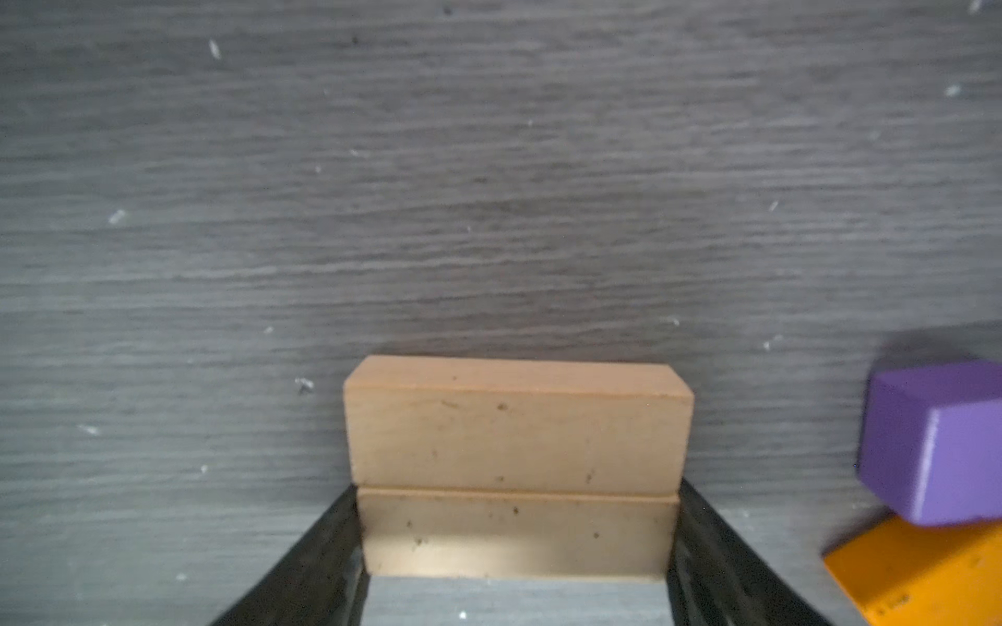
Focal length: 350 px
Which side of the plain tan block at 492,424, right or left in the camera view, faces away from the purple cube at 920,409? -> Left.
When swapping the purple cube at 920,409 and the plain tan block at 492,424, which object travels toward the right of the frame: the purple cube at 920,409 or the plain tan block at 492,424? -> The plain tan block.
